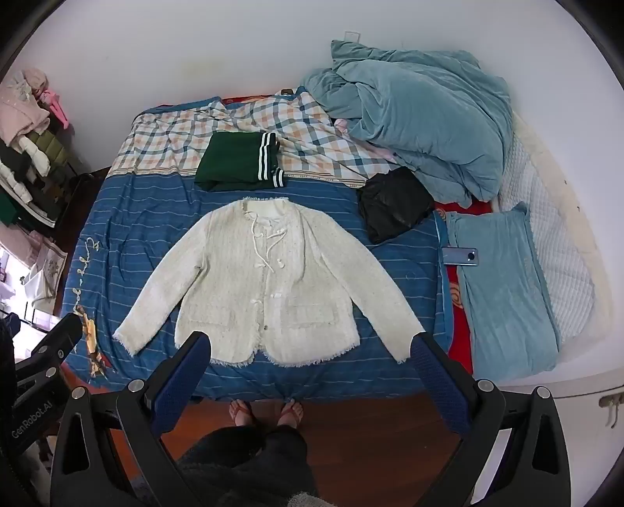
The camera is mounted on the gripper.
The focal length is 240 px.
- the cream jacket seen at 269,281 z distance from camera (millimeters): 758
- further back: the bed seen at 390,250 or the point at 442,201: point at 442,201
- the point at 447,325 camera range (millimeters): 720
- the point at 252,291 observed depth (millimeters): 739
- depth at the point at 144,96 (millimeters): 926
